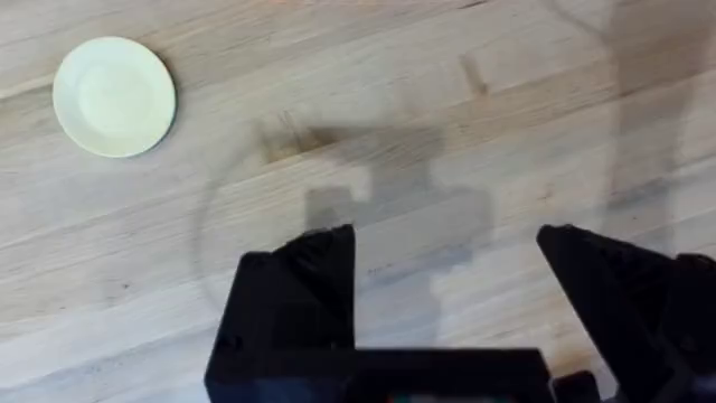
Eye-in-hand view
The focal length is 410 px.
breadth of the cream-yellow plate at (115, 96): 4.7 inches
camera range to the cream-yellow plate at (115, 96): 15.8 inches
